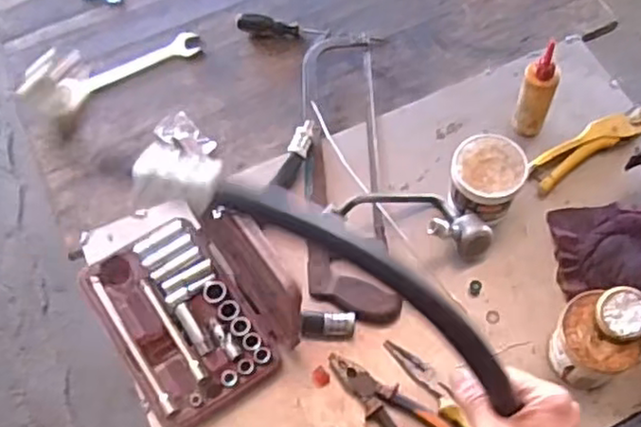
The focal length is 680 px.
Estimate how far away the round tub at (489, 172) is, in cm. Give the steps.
Edge pixels: (490, 133), (490, 223)
True size ≈ 11.4 cm
Size in the image = 223 - 133 = 90 px
Depth = focal length · true size / size in the image = 680 · 11.4 / 90 = 86.1 cm
